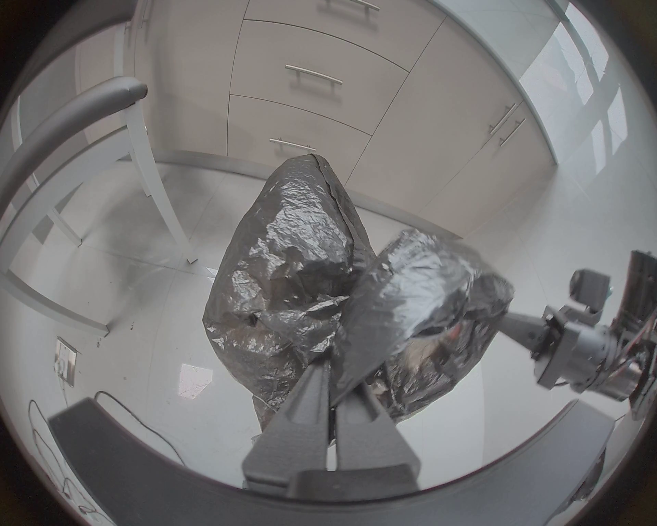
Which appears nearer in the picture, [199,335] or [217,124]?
[199,335]

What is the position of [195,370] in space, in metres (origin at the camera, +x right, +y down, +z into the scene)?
(-0.313, 0.252, 0.314)

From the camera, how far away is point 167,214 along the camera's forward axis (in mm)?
273

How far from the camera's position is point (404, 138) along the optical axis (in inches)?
18.61

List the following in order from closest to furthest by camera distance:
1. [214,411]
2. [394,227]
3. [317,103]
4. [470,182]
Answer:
[214,411] < [317,103] < [470,182] < [394,227]

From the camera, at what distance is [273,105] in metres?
0.394

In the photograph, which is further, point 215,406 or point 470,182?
point 470,182

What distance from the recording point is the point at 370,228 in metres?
0.772

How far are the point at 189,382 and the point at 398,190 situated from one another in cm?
90.8

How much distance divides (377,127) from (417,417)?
948 mm

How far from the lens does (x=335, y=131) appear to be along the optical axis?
471 millimetres

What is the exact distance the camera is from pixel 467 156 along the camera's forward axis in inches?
18.94

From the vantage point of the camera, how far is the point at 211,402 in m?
0.291

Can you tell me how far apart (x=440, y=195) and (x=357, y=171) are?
0.379 m

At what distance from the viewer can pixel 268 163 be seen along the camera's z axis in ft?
1.860

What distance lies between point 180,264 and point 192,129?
0.457m

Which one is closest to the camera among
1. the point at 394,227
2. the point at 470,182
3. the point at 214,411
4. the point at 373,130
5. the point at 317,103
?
the point at 214,411

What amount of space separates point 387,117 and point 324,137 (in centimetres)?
20.3

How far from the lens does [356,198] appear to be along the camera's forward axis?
0.763m

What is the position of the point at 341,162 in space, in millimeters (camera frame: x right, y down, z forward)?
(45, -352, 568)

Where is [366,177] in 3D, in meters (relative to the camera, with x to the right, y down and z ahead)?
(0.141, -0.320, 0.618)

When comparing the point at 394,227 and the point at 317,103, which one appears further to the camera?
the point at 394,227

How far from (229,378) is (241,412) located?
0.087 metres
